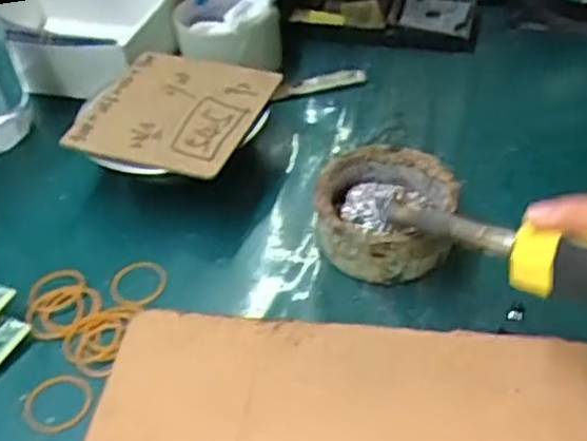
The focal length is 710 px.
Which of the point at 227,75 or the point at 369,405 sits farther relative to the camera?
the point at 227,75

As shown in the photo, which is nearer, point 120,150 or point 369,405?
point 369,405

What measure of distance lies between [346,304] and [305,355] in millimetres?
63

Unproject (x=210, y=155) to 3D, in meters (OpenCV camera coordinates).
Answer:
(-0.053, -0.041, 0.459)

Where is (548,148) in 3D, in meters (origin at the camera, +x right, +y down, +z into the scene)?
(0.202, -0.057, 0.556)

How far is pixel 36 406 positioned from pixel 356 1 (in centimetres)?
48.7

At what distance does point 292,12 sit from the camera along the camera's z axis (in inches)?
27.12

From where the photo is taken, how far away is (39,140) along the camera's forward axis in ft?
2.009

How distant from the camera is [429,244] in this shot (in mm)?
390

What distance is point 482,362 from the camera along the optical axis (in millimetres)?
347

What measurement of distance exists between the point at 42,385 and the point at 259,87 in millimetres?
245

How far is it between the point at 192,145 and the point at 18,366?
16.9 centimetres

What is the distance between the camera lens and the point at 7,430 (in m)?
0.365

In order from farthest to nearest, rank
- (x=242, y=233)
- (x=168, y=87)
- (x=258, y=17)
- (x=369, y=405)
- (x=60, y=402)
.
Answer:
(x=258, y=17)
(x=168, y=87)
(x=242, y=233)
(x=60, y=402)
(x=369, y=405)

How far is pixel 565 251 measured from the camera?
0.295 m

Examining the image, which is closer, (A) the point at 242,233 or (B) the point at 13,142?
(A) the point at 242,233

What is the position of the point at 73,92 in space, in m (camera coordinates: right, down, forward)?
(-0.179, -0.104, 0.591)

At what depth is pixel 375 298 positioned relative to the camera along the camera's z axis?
41.3 centimetres

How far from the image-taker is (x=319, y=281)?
1.376 ft

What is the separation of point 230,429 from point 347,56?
416 mm

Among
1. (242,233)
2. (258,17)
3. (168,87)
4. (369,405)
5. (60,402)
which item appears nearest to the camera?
(369,405)

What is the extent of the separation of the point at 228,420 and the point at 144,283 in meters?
0.129

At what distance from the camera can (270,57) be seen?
59.0 cm
